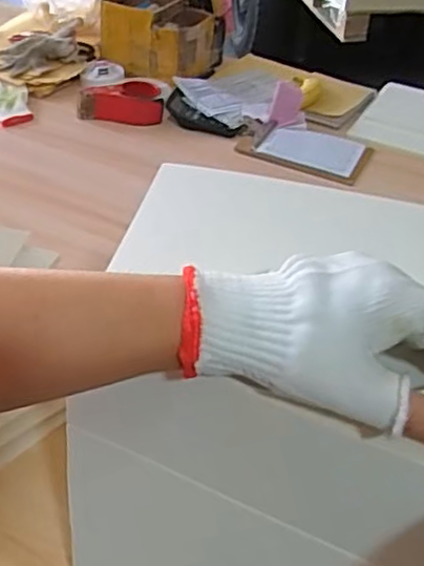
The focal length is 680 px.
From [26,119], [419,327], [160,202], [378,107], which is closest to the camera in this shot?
[419,327]

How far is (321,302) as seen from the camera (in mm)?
327

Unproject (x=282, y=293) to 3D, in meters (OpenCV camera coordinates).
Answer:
(0.033, 0.004, 0.334)

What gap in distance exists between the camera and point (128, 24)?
52.14 inches

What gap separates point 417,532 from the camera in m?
0.37

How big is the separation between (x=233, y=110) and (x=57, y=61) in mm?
400

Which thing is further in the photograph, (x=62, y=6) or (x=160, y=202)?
(x=62, y=6)

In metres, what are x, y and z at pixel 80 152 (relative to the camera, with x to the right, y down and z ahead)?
(-0.228, -0.226, 1.146)

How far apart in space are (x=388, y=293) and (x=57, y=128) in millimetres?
1004

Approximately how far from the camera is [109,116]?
1231mm

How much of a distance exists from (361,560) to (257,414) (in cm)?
9.4

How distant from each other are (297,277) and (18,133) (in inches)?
38.70

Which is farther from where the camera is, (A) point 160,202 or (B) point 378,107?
(B) point 378,107

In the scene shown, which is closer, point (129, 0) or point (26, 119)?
point (26, 119)

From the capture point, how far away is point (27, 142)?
3.884 ft

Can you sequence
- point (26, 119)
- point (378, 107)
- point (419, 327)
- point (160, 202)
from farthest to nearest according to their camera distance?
1. point (378, 107)
2. point (26, 119)
3. point (160, 202)
4. point (419, 327)

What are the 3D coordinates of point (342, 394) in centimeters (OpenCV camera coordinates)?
(5.7, 4.8, 32.2)

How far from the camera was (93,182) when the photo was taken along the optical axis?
1.09m

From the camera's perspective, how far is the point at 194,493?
0.43 m

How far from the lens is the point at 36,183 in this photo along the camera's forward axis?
1.10 meters

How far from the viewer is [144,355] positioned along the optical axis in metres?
0.33

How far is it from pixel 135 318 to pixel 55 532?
389 mm

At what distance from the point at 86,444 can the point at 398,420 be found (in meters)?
0.21
